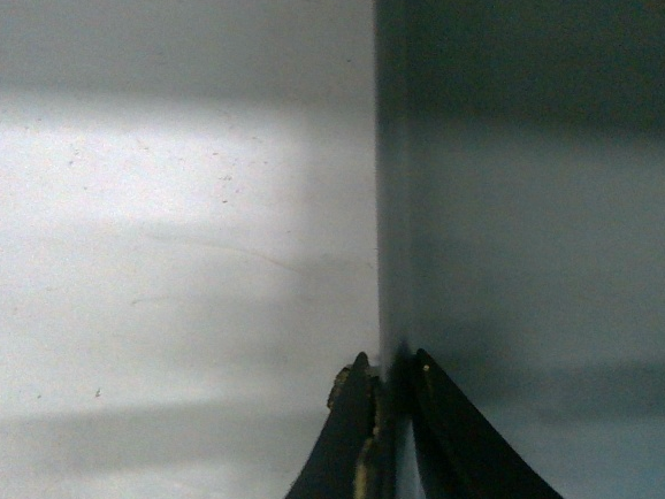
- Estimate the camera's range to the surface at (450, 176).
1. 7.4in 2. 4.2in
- 2.
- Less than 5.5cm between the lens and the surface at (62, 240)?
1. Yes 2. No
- 2.
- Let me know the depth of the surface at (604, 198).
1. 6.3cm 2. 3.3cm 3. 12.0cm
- 3.
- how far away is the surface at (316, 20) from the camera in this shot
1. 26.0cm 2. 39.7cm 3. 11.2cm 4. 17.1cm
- 3.
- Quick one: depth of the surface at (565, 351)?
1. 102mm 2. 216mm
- 1.
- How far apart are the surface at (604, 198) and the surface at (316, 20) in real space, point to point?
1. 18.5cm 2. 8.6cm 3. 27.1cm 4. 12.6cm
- 2.
